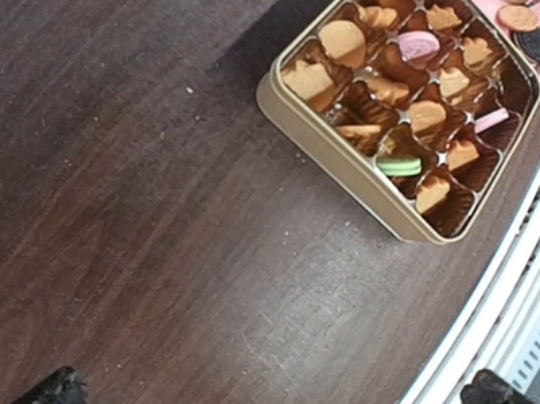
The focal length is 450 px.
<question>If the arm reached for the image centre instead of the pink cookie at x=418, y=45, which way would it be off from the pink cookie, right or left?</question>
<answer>left</answer>
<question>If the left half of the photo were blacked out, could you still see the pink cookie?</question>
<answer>yes</answer>
